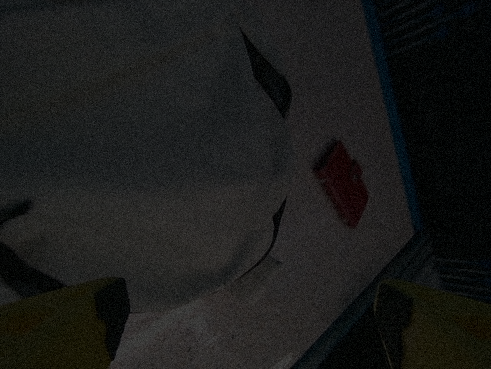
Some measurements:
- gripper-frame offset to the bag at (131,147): Left by 8 cm / up by 1 cm / forward by 12 cm.
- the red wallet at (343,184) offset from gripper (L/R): Right by 13 cm.
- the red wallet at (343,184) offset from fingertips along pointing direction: 30 cm.
